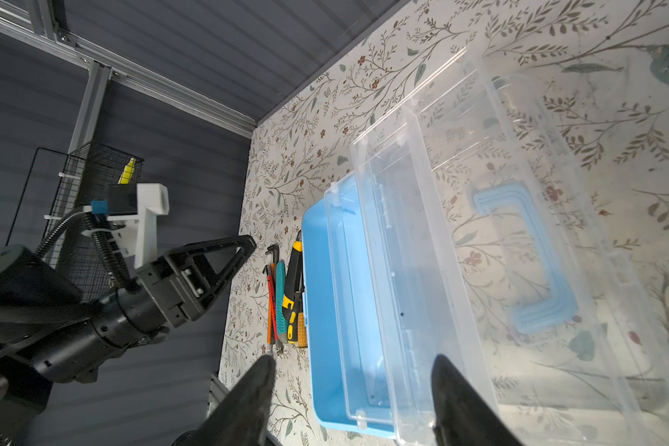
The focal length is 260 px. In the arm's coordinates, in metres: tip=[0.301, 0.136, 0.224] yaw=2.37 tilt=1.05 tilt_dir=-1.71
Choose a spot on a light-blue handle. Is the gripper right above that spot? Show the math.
Light-blue handle: at (545, 247)
Going straight down, the gripper lands at: (514, 333)
Error right in the image ≈ 0.038 m
Error up in the image ≈ 0.070 m
Image right, in the arm's axes = (cos(yaw), sin(yaw)) = (cos(2.37), sin(2.37)) = (-0.717, 0.697)
Image up, in the arm's axes = (-sin(yaw), cos(yaw)) = (-0.697, -0.717)
Move = error right × image right + error up × image up = 0.038 × (-0.717, 0.697) + 0.070 × (-0.697, -0.717) = (-0.076, -0.024) m
Goal = tip + move = (0.301, 0.136) + (-0.076, -0.024) = (0.225, 0.112) m
Distance to move = √((-0.076)² + (-0.024)²) = 0.080 m
Lined up (within 0.02 m)? 0.080 ≥ 0.02, so no
